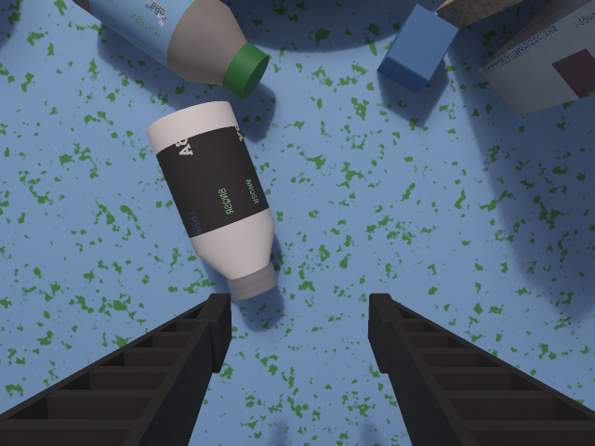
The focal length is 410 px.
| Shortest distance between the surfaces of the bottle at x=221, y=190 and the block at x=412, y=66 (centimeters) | 9 |
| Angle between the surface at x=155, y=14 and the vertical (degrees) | 76 |
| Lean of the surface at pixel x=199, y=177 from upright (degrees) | 86 |
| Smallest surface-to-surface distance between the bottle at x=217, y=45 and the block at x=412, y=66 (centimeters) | 7 |
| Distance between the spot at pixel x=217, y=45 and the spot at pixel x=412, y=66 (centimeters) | 11 |
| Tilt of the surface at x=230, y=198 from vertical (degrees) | 69 |
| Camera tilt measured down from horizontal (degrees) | 84 |
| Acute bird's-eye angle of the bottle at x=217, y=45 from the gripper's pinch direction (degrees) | 35 |
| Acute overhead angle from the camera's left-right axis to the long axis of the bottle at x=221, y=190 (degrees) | 70 |
